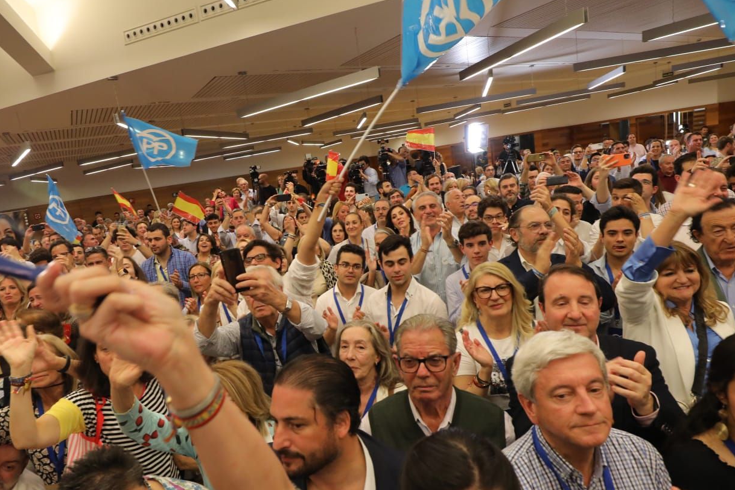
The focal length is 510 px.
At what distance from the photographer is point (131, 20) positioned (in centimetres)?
799

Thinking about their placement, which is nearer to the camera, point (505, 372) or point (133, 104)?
point (505, 372)

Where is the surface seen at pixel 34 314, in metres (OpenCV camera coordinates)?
(-1.95, 0.41, 2.83)

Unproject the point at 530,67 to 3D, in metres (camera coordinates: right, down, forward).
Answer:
(4.36, -4.76, 14.39)

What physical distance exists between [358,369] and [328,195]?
52.0 inches

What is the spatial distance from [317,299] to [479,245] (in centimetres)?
123

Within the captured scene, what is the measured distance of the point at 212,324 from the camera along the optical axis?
293cm

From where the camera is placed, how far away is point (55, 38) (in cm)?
848

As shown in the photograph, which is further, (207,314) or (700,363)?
(207,314)

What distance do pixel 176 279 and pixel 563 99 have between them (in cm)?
1322

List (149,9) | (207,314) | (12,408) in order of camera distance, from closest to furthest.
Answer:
1. (12,408)
2. (207,314)
3. (149,9)

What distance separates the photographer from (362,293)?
12.1 feet

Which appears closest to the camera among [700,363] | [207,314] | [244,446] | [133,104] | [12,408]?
[244,446]

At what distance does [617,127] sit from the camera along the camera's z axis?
20381mm

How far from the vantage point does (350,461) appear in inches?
56.6

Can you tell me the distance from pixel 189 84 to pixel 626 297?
29.4 ft

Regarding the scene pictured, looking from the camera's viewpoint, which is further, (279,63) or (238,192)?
(238,192)

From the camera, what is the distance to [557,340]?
154 centimetres

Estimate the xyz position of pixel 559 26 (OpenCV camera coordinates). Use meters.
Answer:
(2.23, -2.56, 6.30)

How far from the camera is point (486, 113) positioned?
16.5m

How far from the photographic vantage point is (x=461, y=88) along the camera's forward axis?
17725mm

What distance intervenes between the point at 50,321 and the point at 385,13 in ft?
20.3

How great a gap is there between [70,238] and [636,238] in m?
5.87
